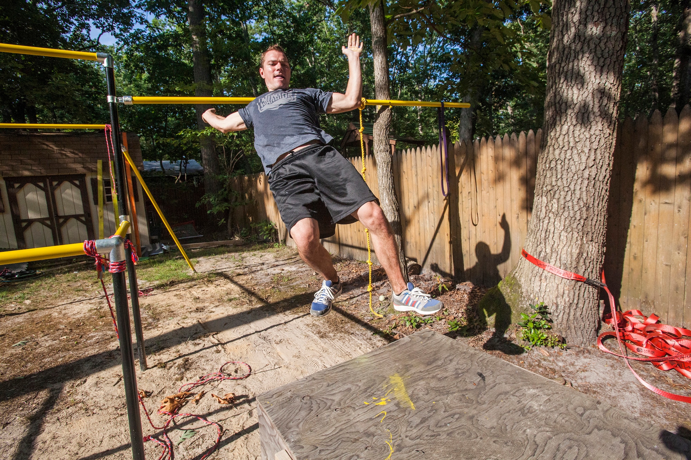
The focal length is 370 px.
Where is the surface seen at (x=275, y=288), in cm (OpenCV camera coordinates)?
(-91, 76, 479)

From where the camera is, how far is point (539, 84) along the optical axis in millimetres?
6023

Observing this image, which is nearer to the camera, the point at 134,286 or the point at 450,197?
the point at 134,286

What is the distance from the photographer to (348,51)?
2.35 m

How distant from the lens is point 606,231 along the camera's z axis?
295 centimetres

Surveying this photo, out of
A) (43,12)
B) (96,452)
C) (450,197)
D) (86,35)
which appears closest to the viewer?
(96,452)

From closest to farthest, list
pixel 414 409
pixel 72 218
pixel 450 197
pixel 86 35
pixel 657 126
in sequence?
pixel 414 409, pixel 657 126, pixel 450 197, pixel 72 218, pixel 86 35

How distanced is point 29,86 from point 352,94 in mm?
12034

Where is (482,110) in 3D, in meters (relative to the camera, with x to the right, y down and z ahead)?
(5.04, -4.40, 13.54)

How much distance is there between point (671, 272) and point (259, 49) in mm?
12185

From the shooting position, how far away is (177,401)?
2312 millimetres

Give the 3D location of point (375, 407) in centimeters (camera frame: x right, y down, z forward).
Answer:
(13, 75, 156)

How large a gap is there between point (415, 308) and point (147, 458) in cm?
163

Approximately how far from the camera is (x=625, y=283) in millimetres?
3053

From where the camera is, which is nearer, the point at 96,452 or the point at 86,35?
the point at 96,452

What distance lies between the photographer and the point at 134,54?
15391 mm

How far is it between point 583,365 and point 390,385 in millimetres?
1751

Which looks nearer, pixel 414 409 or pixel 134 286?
pixel 414 409

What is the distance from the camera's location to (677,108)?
28.5ft

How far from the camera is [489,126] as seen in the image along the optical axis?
11164 millimetres

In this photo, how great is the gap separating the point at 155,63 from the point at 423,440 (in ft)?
56.1

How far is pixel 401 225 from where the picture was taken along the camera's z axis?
4254 millimetres

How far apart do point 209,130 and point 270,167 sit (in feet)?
24.5
